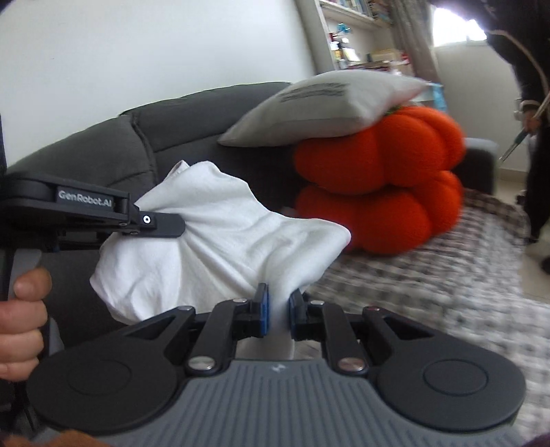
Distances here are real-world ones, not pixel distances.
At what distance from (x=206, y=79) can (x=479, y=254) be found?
3.062 feet

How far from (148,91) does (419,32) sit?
1.847 metres

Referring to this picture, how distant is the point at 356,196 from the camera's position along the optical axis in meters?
0.448

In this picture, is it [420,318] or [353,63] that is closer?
[420,318]

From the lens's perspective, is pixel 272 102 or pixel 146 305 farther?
pixel 272 102

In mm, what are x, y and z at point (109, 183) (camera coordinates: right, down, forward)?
(-343, -92, 443)

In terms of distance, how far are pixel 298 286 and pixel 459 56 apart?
212.0cm

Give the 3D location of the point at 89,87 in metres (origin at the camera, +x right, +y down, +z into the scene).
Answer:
(-0.554, -0.420, 0.522)

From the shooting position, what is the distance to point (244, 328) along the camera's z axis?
0.296ft

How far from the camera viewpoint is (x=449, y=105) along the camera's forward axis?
4.698ft

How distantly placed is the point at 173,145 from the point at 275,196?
0.280 meters

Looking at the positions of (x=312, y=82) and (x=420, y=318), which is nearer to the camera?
(x=420, y=318)

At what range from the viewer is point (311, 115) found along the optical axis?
0.382 metres

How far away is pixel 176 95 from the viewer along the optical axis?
71.4 centimetres

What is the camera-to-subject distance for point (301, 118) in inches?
15.81

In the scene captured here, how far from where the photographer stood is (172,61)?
0.675 metres

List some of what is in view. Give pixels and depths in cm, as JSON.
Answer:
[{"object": "dark grey fabric sofa", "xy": [113, 151], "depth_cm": 46.5}, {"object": "white cotton garment", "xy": [220, 241], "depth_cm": 17.3}]

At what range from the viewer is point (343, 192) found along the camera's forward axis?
17.39 inches
